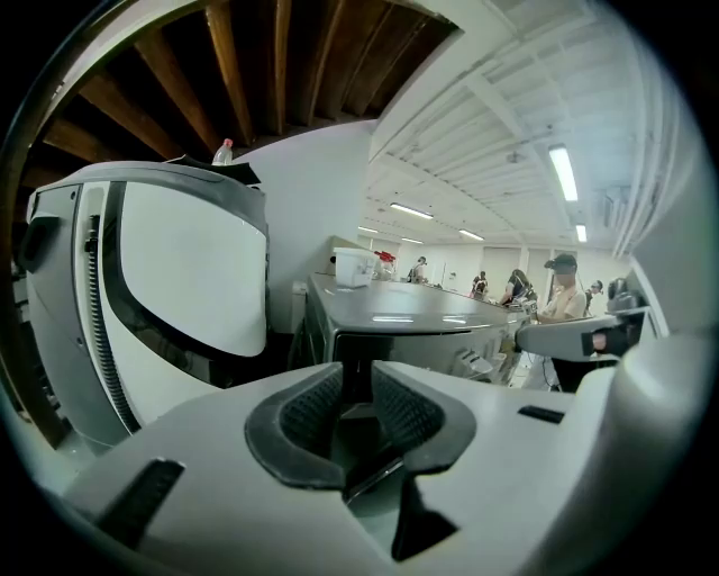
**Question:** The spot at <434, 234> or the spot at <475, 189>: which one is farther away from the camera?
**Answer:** The spot at <434, 234>.

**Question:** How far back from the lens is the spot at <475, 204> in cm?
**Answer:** About 304 centimetres.

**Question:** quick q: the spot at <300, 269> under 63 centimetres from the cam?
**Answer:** No.

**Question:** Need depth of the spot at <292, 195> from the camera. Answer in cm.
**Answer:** About 127 centimetres.

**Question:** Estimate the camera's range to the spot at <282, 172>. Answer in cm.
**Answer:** About 118 centimetres.

